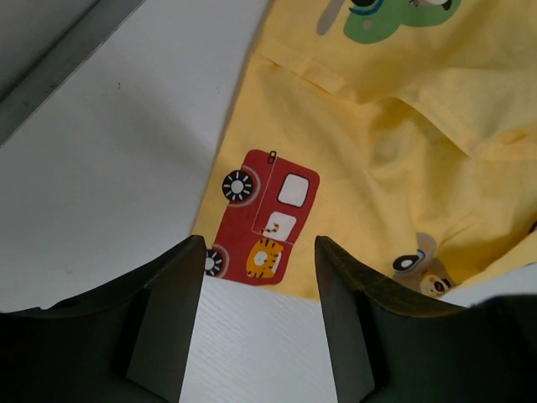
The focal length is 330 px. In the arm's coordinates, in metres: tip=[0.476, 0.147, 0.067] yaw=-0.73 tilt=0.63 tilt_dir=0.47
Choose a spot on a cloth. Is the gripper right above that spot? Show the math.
Cloth: at (392, 107)
Where the gripper would land: (241, 213)
Error right in the image ≈ 0.084 m
Error up in the image ≈ 0.058 m
Image right, in the arm's axes = (cos(yaw), sin(yaw)) = (cos(-0.73), sin(-0.73)) = (0.745, -0.667)
Image up, in the arm's axes = (-sin(yaw), cos(yaw)) = (0.667, 0.745)
Move = error right × image right + error up × image up = 0.084 × (0.745, -0.667) + 0.058 × (0.667, 0.745) = (0.101, -0.013) m
Goal = tip + move = (0.476, 0.147) + (0.101, -0.013) = (0.577, 0.134) m
Length of the move = √(0.101² + (-0.013)²) = 0.102 m
Lined up (within 0.02 m)? 0.102 ≥ 0.02, so no
